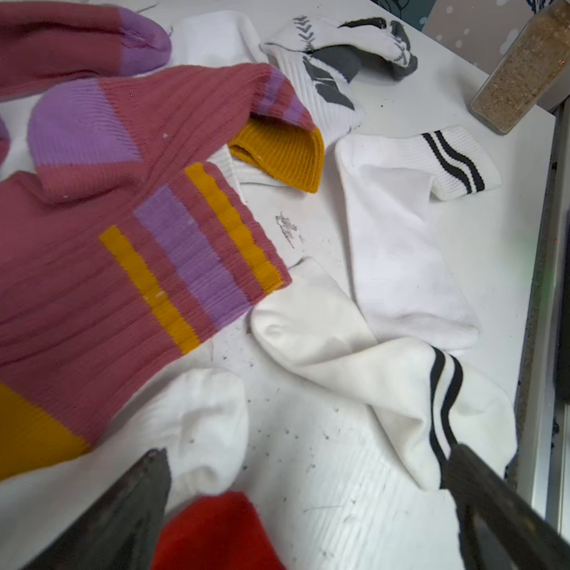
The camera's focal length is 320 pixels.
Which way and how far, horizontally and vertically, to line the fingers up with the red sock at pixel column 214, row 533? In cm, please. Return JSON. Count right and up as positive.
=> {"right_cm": -3.6, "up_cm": -5.5}
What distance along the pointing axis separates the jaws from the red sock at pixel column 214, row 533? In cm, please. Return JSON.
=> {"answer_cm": 0.9}
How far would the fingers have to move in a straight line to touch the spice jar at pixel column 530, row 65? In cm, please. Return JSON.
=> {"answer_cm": 36.5}
